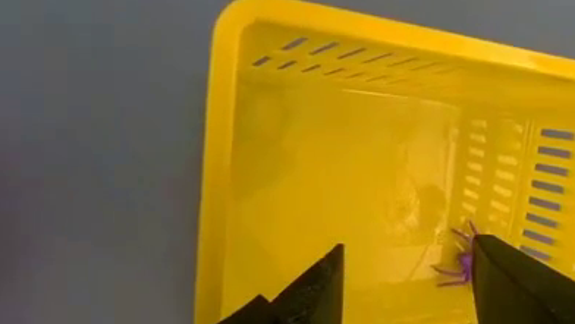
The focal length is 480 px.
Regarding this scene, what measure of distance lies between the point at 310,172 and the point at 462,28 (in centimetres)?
7.9

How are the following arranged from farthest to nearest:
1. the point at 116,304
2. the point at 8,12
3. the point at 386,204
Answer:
the point at 386,204, the point at 116,304, the point at 8,12

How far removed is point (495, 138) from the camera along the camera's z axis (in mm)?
178

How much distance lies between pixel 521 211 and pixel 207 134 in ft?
0.476

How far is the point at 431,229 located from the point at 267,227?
0.217ft

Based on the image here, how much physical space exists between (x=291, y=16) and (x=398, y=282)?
12.2cm

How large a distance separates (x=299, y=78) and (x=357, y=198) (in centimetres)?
4.7

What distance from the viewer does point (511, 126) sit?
17.8 centimetres

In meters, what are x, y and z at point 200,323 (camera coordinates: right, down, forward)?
(-0.017, 0.032, 0.095)

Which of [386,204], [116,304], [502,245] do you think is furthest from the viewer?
[386,204]

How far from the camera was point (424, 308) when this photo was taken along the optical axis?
181 mm

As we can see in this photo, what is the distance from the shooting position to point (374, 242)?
0.561 ft

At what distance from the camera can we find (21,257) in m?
0.137

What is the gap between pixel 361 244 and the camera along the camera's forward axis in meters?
0.169

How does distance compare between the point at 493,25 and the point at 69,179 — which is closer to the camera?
the point at 69,179

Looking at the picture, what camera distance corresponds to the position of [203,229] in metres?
0.091

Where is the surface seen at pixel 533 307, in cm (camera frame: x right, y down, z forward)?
(3.7, 2.2, 6.7)

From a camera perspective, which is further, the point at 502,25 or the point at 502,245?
the point at 502,25

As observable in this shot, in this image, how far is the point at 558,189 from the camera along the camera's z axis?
0.569ft

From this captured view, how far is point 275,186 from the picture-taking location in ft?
0.507

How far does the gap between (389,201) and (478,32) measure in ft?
0.239

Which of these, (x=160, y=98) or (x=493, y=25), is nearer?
(x=160, y=98)

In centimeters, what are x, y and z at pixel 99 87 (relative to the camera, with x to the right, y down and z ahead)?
(-5.0, -2.0, 13.5)
